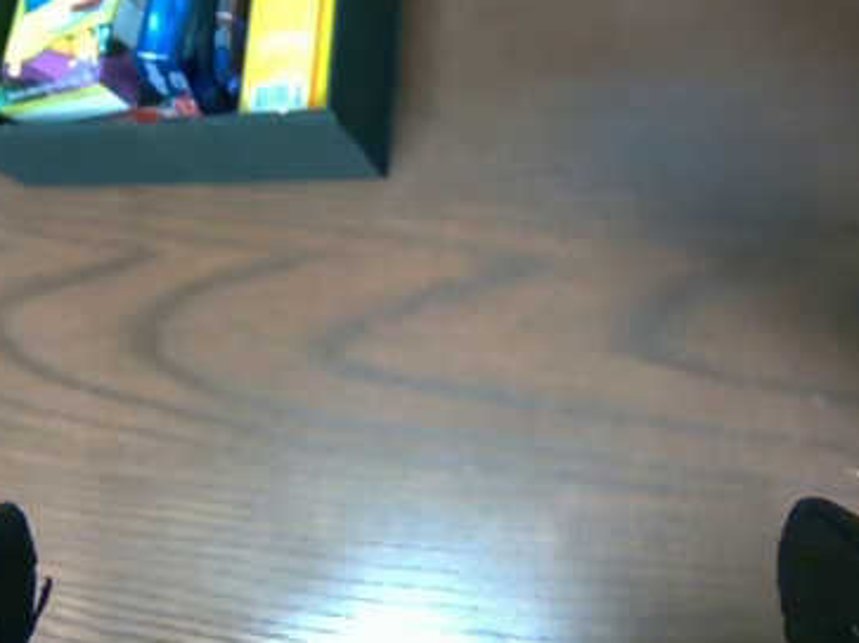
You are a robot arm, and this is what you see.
Is the separation between the box at [304, 145] and the tool tip below 10 centimetres?
Answer:
no
